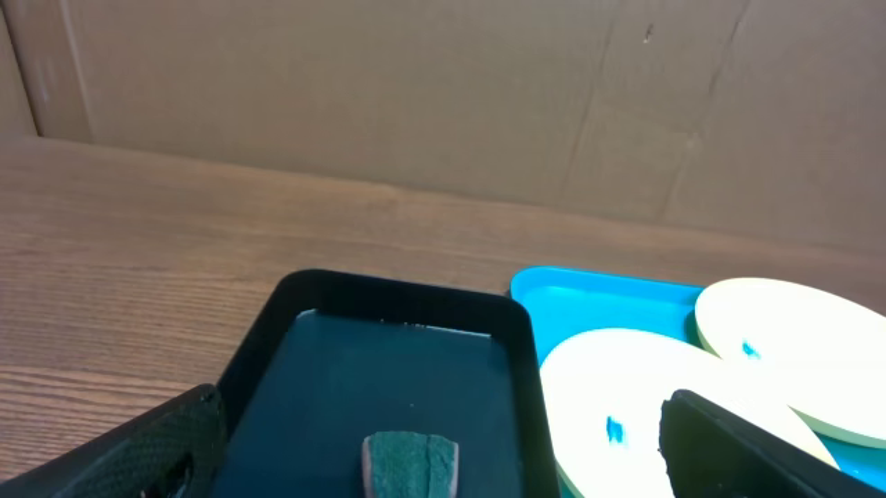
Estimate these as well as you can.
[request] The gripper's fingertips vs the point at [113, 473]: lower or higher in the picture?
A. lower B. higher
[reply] B.
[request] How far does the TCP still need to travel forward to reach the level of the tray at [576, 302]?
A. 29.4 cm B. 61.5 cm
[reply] A.
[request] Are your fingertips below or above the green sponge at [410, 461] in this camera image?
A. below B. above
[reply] B.
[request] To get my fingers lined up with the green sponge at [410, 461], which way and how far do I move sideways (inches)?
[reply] Left 0.7 in
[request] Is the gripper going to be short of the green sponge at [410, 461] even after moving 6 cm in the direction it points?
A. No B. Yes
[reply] B.
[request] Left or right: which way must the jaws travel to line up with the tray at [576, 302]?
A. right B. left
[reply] A.
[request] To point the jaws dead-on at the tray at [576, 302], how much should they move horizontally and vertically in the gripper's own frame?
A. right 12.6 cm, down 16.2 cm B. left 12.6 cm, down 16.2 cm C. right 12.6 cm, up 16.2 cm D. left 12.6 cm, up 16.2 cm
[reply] A.
